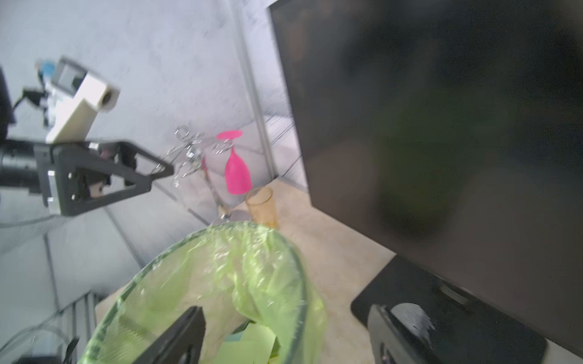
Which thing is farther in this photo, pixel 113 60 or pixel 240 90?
pixel 240 90

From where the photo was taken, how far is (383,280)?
447mm

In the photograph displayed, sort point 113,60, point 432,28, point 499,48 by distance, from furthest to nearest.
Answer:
point 113,60
point 432,28
point 499,48

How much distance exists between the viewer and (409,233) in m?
0.285

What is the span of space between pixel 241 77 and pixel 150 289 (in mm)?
613

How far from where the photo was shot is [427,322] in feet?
1.232

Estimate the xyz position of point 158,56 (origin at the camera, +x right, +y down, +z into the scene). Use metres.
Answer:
(-0.328, -0.313, 0.514)

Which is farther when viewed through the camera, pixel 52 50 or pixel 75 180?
pixel 52 50

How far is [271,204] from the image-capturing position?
56.9 centimetres

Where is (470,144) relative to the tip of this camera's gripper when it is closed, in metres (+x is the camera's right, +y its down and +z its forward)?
(0.152, -0.087, 0.081)

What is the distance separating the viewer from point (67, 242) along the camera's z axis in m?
0.512

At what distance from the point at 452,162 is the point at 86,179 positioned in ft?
1.197

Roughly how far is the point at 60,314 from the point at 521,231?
907 mm

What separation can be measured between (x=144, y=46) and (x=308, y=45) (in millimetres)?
456

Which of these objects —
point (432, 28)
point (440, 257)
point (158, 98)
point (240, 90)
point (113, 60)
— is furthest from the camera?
point (240, 90)

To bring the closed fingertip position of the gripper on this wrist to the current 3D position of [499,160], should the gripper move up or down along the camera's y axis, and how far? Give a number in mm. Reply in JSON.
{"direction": "up", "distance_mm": 74}

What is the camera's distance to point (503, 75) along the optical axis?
0.144 metres

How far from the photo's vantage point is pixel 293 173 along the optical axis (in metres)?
0.818

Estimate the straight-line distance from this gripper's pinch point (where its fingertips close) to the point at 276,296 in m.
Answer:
0.191

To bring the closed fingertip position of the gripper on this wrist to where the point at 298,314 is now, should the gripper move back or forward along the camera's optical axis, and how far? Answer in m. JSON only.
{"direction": "forward", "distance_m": 0.107}

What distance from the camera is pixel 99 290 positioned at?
1.934 feet

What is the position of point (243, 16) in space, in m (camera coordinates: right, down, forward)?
(-0.130, -0.463, 0.585)

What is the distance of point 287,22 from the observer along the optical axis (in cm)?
27.5

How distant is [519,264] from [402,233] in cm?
11.7

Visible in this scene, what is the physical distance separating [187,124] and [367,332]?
66.6 cm

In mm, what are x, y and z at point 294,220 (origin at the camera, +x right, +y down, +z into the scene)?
(20, 93, 645)
